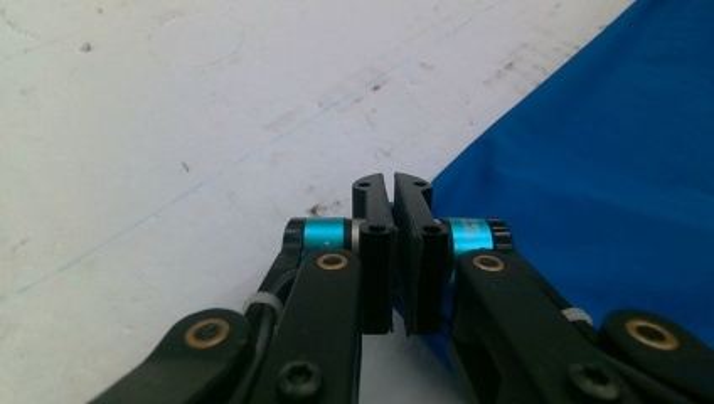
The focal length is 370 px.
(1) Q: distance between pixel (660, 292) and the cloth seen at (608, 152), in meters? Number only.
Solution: 0.075
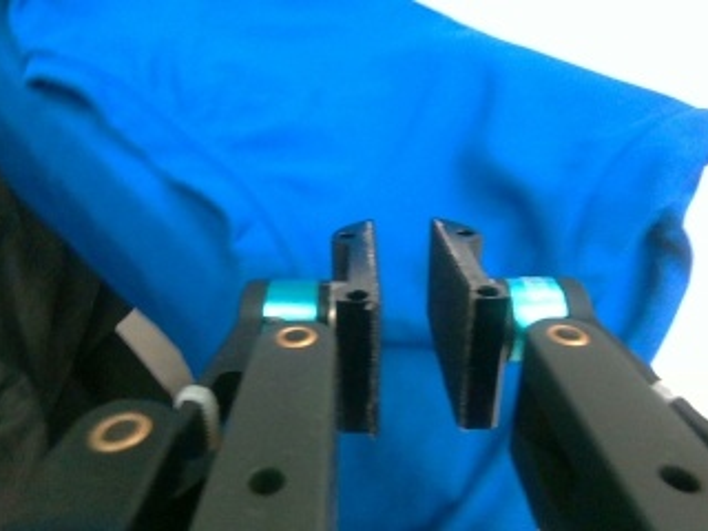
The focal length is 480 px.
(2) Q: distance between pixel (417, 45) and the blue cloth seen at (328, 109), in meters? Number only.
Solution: 0.054
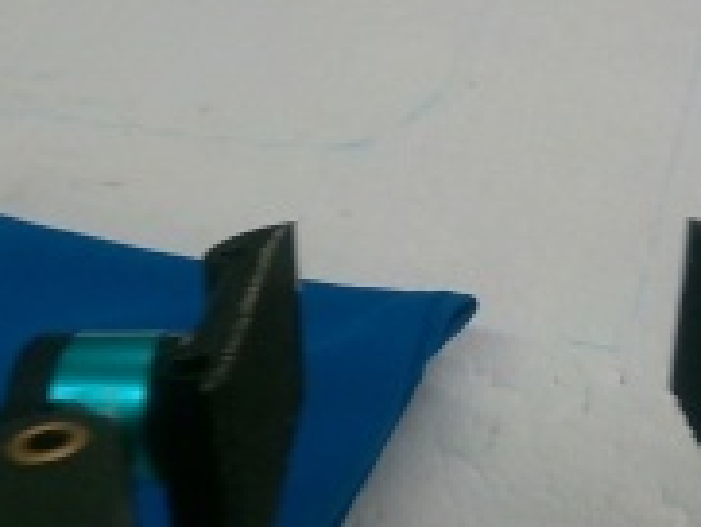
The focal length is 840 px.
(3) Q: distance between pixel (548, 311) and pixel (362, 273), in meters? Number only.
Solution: 0.048
